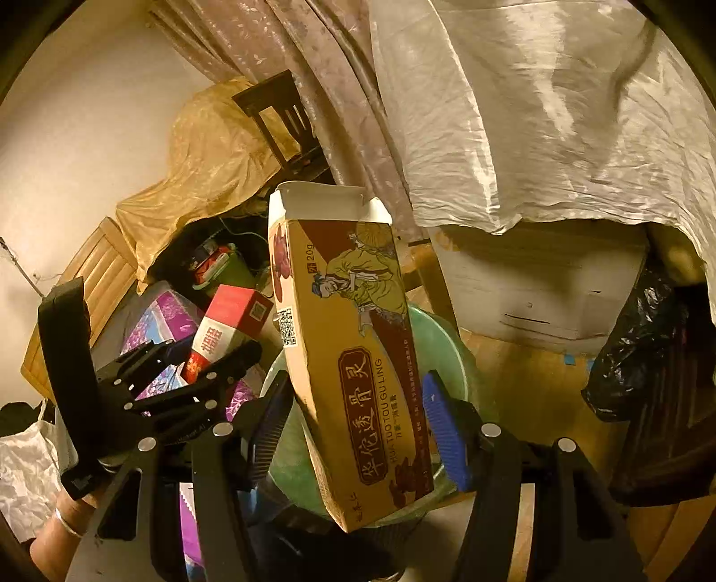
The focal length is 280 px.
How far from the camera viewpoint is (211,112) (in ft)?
3.73

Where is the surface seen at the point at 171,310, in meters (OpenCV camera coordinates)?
(-0.622, 0.018, 0.773)

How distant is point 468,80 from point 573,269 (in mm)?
425

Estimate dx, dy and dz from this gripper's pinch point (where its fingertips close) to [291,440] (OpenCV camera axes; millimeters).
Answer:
(-84, 137, 186)

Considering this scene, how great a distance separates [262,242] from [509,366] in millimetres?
1386

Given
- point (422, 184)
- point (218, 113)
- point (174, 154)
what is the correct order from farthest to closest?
1. point (174, 154)
2. point (218, 113)
3. point (422, 184)

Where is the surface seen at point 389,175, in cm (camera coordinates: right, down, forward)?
(13.2, -52.5, 102.5)

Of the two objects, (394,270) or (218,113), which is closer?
(394,270)

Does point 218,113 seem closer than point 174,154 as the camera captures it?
Yes

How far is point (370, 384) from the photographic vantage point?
10.6 centimetres

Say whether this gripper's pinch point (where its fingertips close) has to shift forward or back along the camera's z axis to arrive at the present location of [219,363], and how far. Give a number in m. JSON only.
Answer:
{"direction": "forward", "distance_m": 0.031}

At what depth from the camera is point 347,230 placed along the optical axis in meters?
0.11

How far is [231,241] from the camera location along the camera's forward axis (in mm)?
1431

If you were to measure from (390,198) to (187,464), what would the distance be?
117.3 cm

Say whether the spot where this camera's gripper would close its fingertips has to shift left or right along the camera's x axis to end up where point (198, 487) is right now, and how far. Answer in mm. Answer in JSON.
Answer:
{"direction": "left", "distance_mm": 42}

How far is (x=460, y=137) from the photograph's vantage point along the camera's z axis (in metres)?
0.25

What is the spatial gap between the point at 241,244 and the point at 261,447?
61.84 inches

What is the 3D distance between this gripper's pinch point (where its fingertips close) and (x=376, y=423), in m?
0.03

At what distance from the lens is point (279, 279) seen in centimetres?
10.9

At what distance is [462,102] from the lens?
21.4 centimetres

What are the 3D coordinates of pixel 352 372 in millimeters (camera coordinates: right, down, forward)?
(-2, 26, 104)

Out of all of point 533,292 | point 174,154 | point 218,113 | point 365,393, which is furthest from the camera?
point 174,154

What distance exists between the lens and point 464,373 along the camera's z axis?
225mm

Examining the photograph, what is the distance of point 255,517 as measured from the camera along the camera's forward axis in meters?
0.30

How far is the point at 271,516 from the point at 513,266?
0.66m

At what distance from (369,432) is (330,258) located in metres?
0.07
